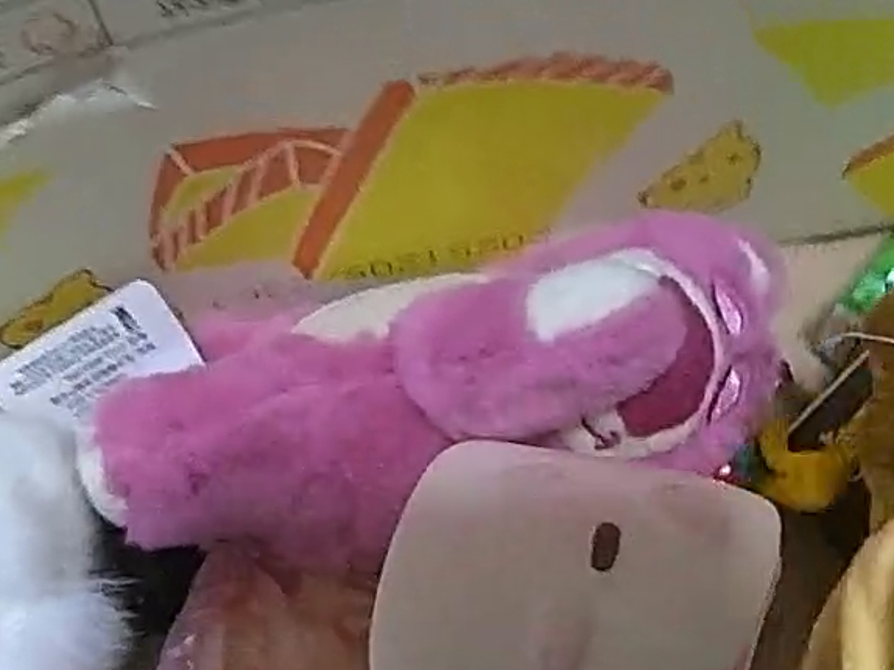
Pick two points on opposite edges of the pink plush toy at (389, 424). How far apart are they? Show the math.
True span: about 11.4 cm
Endpoints: (96, 500), (771, 327)
Span in the image = sqrt((771 - 96)^2 + (500 - 327)^2) = 697 px
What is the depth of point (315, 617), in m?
0.149
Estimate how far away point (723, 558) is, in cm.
11.6
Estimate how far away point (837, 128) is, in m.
0.177
